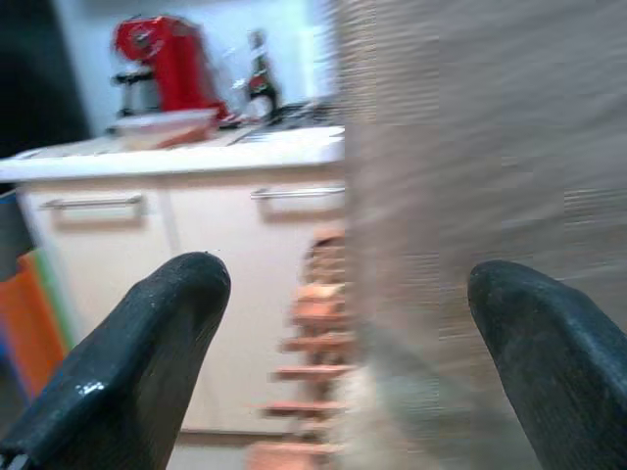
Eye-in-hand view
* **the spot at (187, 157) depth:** 77 centimeters.
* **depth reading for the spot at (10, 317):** 83 centimeters.
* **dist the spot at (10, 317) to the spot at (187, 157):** 52 centimeters.
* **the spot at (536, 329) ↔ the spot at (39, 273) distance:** 104 centimeters.
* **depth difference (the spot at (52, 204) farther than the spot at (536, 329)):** 75 centimeters.
